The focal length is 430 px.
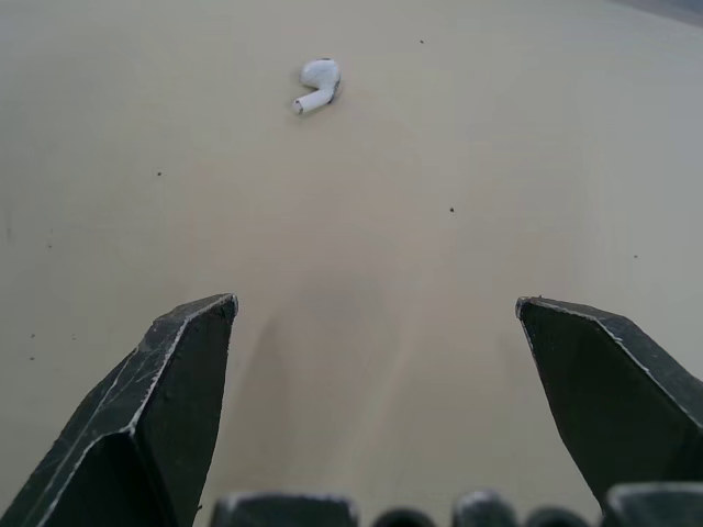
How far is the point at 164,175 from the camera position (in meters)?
0.142

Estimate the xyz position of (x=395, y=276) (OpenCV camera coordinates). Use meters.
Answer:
(0.014, 0.003, 0.137)

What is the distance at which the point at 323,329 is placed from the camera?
0.124 m

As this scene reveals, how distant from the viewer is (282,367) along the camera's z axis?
4.60 inches

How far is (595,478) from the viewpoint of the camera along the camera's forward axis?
7.4cm

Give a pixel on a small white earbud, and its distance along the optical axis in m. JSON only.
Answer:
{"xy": [317, 82], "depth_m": 0.177}

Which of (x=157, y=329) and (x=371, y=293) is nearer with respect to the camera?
(x=157, y=329)

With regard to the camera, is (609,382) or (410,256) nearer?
(609,382)

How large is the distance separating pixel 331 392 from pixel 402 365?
0.022 metres

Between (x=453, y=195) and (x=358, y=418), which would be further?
(x=453, y=195)

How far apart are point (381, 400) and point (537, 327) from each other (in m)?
0.046

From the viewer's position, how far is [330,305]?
12.9cm

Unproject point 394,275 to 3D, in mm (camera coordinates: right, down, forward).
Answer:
(13, 3, 137)

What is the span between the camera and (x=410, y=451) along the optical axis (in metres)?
0.109

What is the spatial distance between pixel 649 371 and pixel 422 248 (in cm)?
8.6

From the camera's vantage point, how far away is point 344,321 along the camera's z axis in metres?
0.127

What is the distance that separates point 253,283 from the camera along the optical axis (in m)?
0.128
